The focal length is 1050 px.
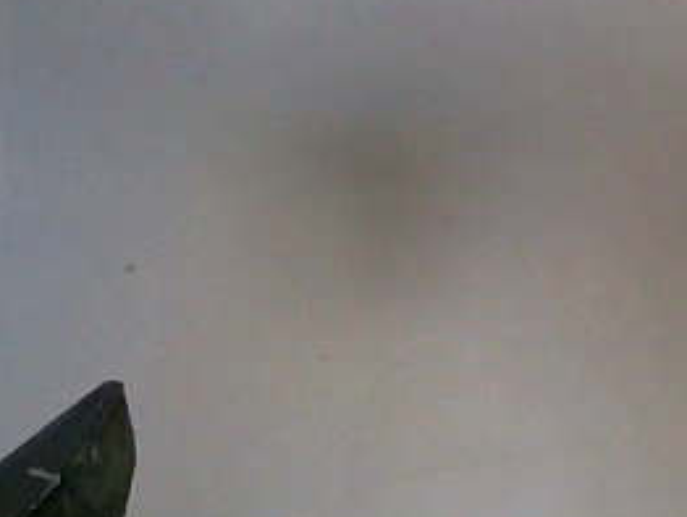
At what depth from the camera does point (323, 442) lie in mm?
236

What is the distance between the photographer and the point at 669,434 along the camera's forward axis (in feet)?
0.818

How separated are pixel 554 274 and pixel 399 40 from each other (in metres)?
0.069

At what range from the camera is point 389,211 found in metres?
0.247

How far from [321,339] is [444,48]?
0.078m

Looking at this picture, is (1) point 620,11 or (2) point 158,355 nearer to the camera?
(2) point 158,355

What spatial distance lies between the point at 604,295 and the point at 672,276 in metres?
0.019

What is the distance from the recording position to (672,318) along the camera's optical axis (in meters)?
0.254

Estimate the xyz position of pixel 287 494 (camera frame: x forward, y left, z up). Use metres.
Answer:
(0.233, 0.012, -0.051)

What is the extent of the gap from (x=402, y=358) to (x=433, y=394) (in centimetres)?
1.1

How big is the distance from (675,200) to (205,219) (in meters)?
0.117

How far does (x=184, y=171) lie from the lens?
0.791 feet

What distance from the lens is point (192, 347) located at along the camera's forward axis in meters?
0.235

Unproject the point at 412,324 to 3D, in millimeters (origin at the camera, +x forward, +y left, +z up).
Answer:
(244, -17, -15)

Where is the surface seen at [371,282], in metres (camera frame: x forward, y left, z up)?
(0.244, -0.007, -0.005)

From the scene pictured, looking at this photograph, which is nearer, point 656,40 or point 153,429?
point 153,429

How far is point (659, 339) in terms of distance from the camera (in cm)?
25.3

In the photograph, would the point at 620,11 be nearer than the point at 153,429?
No

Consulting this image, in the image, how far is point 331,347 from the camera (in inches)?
9.44

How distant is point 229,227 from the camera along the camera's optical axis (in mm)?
241

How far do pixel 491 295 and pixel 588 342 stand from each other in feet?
0.087
